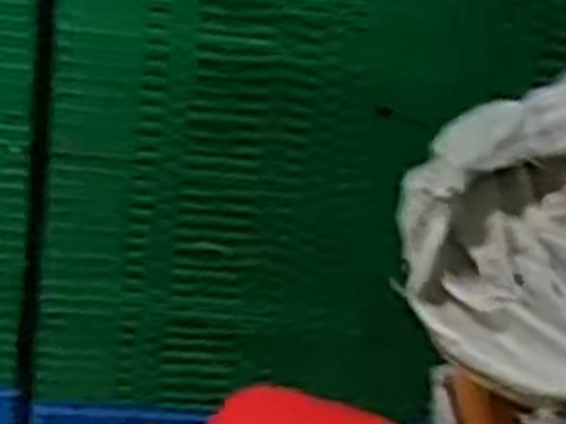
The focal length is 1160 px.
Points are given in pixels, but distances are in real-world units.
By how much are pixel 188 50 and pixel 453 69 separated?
0.423m

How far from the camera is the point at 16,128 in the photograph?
191.2 centimetres

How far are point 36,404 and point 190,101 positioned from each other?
2.082 ft

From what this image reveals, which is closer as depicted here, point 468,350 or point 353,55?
point 468,350

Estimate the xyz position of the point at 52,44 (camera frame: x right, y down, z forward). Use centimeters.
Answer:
(-37.2, -27.1, 187.7)

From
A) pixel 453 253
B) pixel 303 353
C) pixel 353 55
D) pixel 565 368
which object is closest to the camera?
pixel 565 368

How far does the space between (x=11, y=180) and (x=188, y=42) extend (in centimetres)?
38.6

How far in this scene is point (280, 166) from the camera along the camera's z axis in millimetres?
1947

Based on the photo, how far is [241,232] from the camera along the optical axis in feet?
6.556

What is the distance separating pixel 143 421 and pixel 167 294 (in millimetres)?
222

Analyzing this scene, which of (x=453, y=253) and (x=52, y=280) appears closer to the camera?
(x=453, y=253)

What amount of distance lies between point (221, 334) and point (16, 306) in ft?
1.181

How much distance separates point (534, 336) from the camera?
1.549 metres

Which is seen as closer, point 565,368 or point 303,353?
point 565,368

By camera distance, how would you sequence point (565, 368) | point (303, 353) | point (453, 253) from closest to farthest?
point (565, 368)
point (453, 253)
point (303, 353)

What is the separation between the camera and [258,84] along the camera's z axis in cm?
190.3

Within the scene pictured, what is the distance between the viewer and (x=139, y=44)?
1839mm

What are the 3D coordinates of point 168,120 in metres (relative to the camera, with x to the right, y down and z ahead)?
(-0.183, -0.147, 1.866)

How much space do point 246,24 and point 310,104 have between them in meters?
0.167

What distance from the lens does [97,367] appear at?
2.110 m

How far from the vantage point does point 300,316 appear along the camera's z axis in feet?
6.749

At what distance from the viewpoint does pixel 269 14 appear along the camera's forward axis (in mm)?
1870

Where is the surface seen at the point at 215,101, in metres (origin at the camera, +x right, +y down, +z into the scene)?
(-0.111, -0.181, 1.909)
